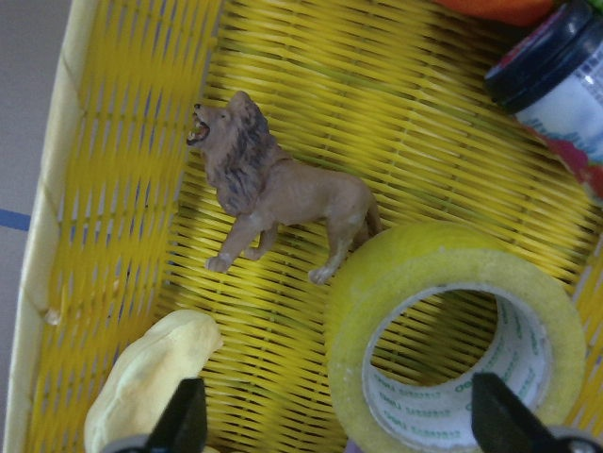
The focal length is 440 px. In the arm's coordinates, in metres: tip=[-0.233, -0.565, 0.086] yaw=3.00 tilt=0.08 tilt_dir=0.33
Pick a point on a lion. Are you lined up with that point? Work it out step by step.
Lion: pixel (265, 188)
Going straight down, the gripper lands at: (336, 354)
Error right in the image ~ -0.032 m
Error up in the image ~ 0.070 m
Image right, in the arm's axes = (cos(yaw), sin(yaw)) = (cos(3.00), sin(3.00)) = (-0.990, 0.141)
Image up, in the arm's axes = (-sin(yaw), cos(yaw)) = (-0.141, -0.990)
Move = error right * image right + error up * image up = -0.032 * (-0.990, 0.141) + 0.070 * (-0.141, -0.990) = (0.022, -0.074) m
New position = tip + move = (-0.233, -0.565) + (0.022, -0.074) = (-0.211, -0.639) m
Distance to move = sqrt(0.022**2 + (-0.074)**2) = 0.077 m
Lined up (within 0.02 m)? 0.077 >= 0.02, so no
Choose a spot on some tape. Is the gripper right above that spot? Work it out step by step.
Tape: pixel (417, 261)
Going straight down, the gripper lands at: (336, 354)
Error right in the image ~ 0.034 m
Error up in the image ~ 0.040 m
Image right, in the arm's axes = (cos(yaw), sin(yaw)) = (cos(3.00), sin(3.00)) = (-0.990, 0.141)
Image up, in the arm's axes = (-sin(yaw), cos(yaw)) = (-0.141, -0.990)
Move = error right * image right + error up * image up = 0.034 * (-0.990, 0.141) + 0.040 * (-0.141, -0.990) = (-0.039, -0.035) m
New position = tip + move = (-0.233, -0.565) + (-0.039, -0.035) = (-0.272, -0.600) m
Distance to move = sqrt((-0.039)**2 + (-0.035)**2) = 0.052 m
Lined up (within 0.02 m)? 0.052 >= 0.02, so no
